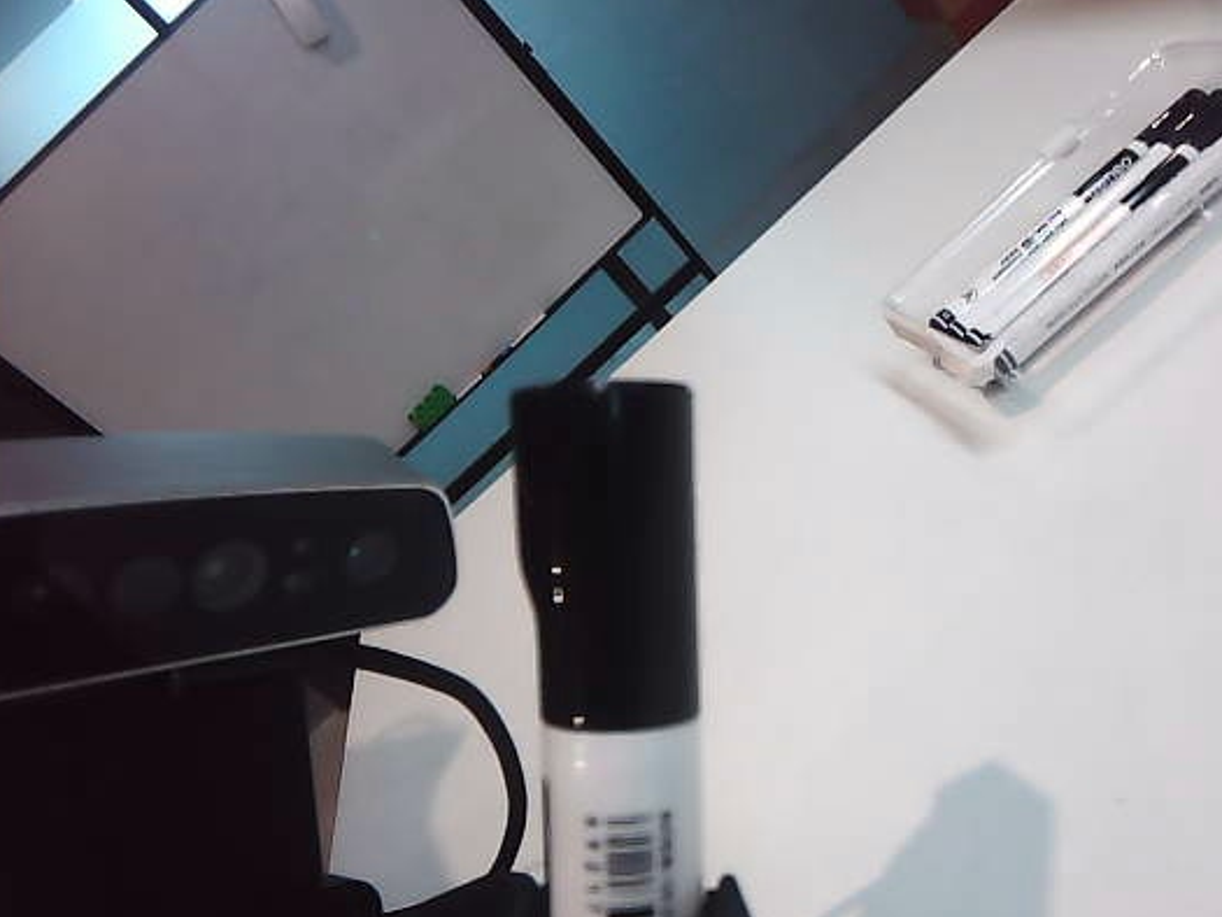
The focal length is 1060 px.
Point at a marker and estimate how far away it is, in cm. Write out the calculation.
Location: (606, 752)
Edges: (542, 731), (698, 727)
Size in the image = √((698 - 542)² + (731 - 727)²) = 156 px
Real size ≈ 1.5 cm
Distance from the camera = focal length · real size / size in the image = 1060 · 1.5 / 156 = 10.2 cm
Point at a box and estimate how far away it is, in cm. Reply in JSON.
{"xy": [1125, 205], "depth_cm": 40.2}
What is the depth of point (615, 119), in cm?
269.5
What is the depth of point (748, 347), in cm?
61.9
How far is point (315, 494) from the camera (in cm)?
14.5
